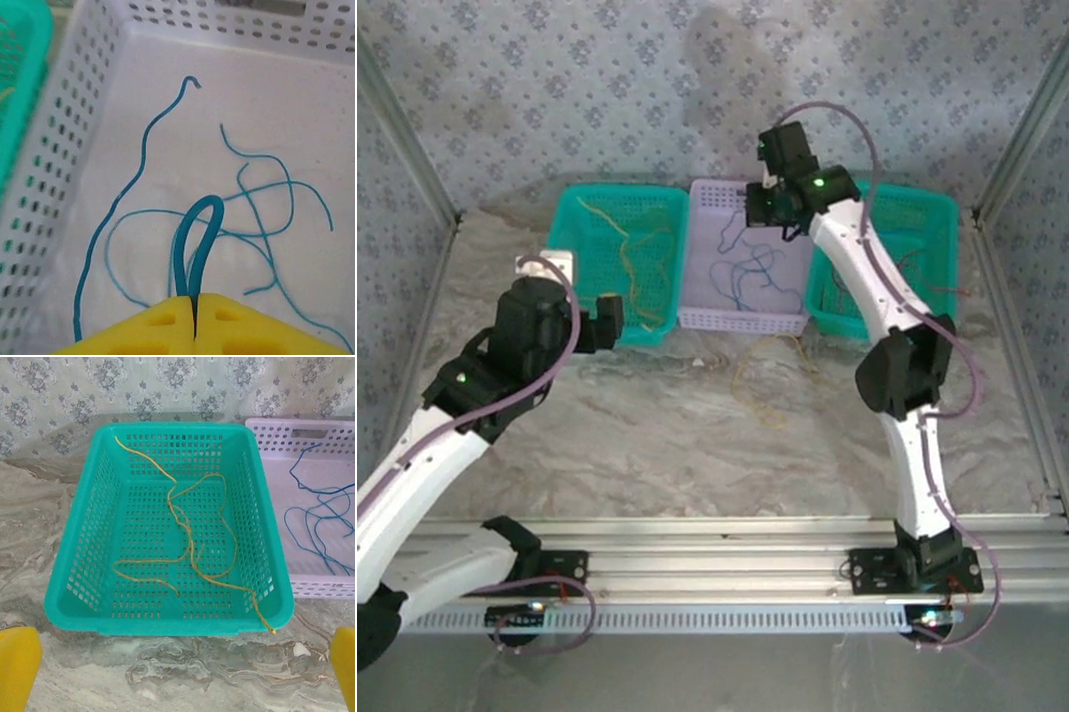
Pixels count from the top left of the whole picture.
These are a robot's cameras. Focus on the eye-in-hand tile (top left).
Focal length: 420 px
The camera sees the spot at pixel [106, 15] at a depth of 33.2 centimetres.
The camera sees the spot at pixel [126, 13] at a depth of 35.2 centimetres.
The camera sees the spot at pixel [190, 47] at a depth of 36.2 centimetres.
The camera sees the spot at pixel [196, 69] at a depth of 35.6 centimetres.
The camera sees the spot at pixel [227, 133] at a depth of 33.8 centimetres.
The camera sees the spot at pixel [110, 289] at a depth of 32.3 centimetres.
